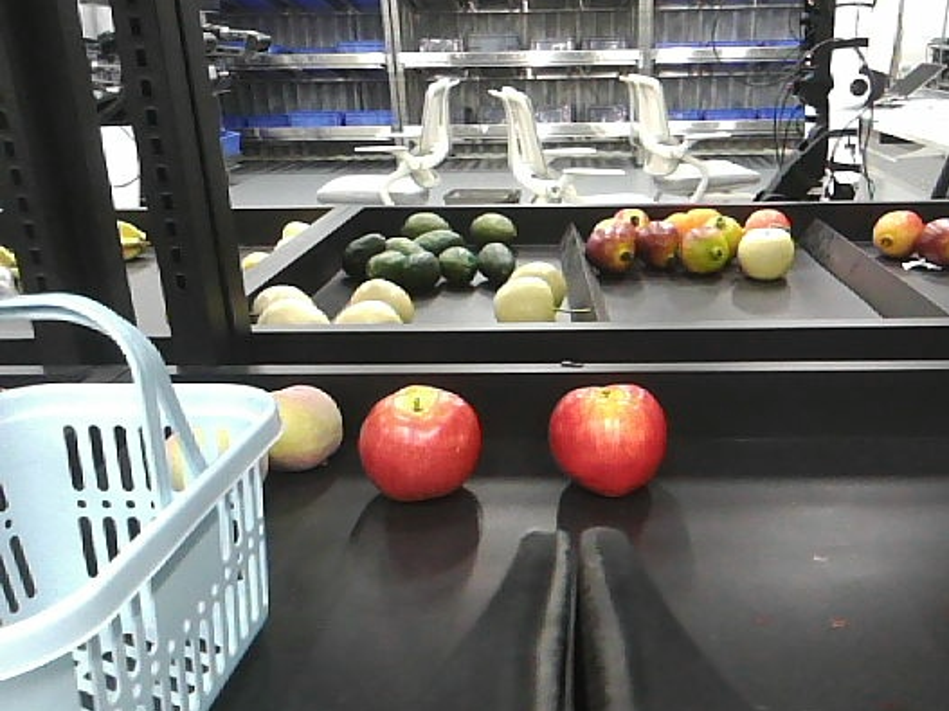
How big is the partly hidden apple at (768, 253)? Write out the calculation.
Actual size ≈ 8.2 cm
Edges: (737, 253), (793, 253)
Apparent size = 793 - 737 = 56 px
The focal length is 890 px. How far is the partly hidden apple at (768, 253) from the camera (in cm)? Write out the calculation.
Distance from the camera = focal length × actual size / apparent size = 890 × 8.2 / 56 = 130.3 cm
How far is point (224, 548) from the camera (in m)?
0.497
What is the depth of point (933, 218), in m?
1.546
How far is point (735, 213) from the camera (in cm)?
157.7
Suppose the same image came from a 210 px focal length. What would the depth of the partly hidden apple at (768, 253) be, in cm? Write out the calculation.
Distance from the camera = focal length × actual size / apparent size = 210 × 8.2 / 56 = 30.7 cm
